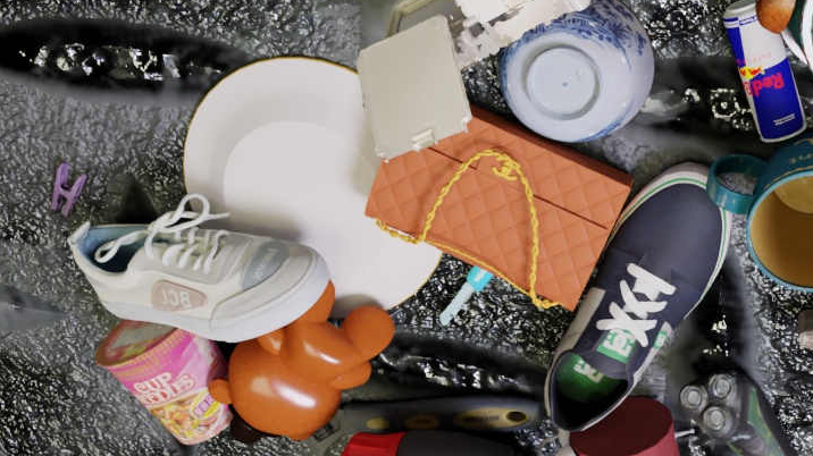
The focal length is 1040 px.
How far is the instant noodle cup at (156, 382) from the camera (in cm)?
91.6
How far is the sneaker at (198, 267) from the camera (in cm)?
82.6
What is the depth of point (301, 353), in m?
0.825
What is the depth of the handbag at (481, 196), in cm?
76.2
